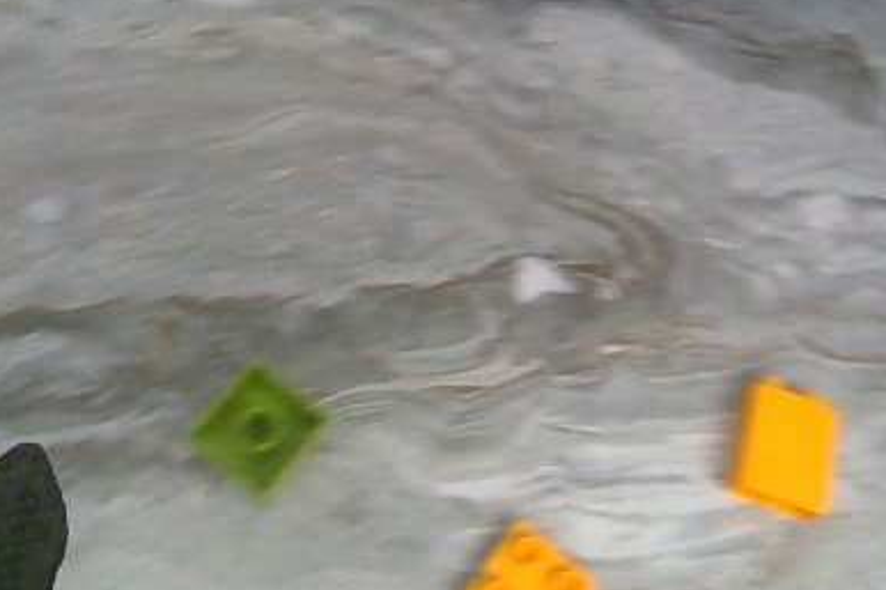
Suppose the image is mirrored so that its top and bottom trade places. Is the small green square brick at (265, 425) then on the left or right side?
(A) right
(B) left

B

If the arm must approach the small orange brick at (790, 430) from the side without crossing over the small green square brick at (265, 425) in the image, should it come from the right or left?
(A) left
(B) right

B

